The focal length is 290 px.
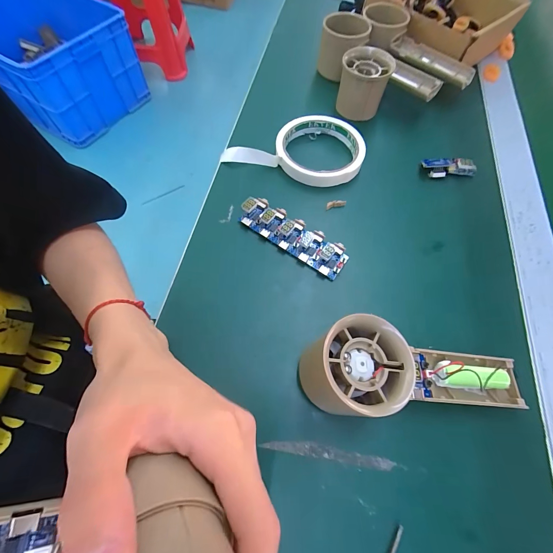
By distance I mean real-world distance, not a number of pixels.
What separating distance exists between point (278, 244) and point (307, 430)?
0.153 meters

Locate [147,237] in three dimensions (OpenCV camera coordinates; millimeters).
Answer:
(-552, -169, 1234)

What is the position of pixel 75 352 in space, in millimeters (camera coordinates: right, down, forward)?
(-225, 85, 322)

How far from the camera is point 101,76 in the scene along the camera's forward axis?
1.114 m

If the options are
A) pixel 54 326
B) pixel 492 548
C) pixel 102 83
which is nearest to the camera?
pixel 492 548

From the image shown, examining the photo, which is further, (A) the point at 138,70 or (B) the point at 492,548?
(A) the point at 138,70

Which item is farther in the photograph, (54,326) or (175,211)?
(175,211)

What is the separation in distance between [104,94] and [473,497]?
1.528m

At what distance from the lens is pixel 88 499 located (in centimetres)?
9.1

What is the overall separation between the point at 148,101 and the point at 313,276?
1.459 meters

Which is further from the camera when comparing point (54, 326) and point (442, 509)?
point (54, 326)

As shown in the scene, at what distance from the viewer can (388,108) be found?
352mm

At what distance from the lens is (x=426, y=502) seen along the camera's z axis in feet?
0.619

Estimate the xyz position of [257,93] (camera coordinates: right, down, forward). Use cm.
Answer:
(-5.4, -52.2, 81.9)

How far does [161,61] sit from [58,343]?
145.6 centimetres

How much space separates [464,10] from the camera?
1.337ft

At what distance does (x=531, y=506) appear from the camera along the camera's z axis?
0.188 metres

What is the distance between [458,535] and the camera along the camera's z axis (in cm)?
18.3

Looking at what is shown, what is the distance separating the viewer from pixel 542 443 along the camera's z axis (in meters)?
0.204

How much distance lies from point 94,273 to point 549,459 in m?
0.367

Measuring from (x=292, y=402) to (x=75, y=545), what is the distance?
0.491ft

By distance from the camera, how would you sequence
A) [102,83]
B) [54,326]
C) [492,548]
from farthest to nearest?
[102,83], [54,326], [492,548]

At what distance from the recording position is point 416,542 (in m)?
0.181
